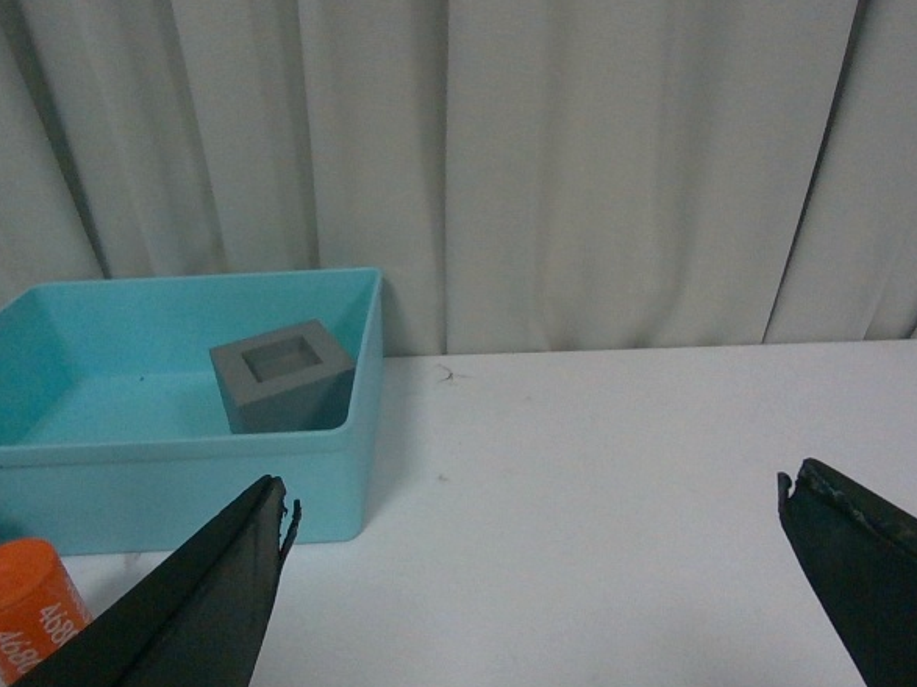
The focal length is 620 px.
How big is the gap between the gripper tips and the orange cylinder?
0.316m
